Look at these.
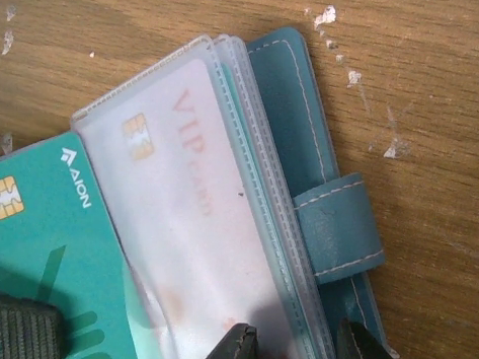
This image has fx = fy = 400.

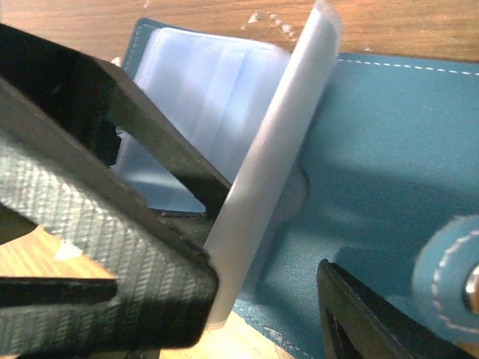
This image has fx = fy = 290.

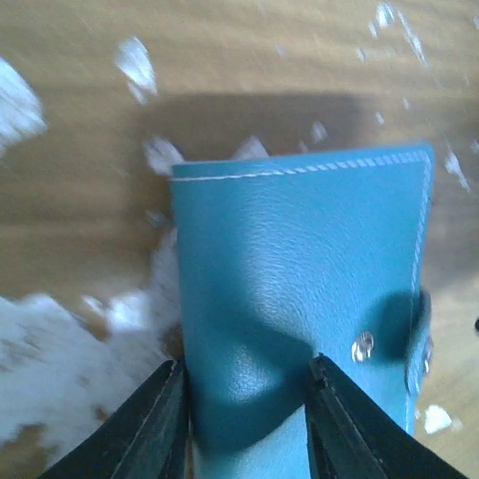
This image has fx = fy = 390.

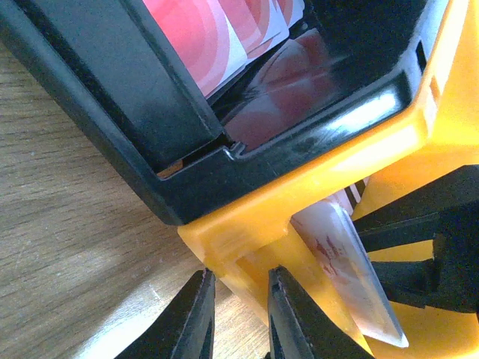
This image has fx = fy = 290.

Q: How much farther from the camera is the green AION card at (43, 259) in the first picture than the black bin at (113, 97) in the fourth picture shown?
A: 5.1 centimetres
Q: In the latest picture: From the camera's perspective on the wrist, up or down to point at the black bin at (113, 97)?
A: up
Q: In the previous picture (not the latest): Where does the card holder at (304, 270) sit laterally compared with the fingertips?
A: 1.3 centimetres right
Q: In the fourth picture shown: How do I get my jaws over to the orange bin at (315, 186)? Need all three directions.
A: 1.8 centimetres right / 4.0 centimetres up / 0.7 centimetres back
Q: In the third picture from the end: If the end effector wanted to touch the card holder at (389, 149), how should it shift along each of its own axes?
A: 4.8 centimetres right / 3.9 centimetres up / 1.9 centimetres forward
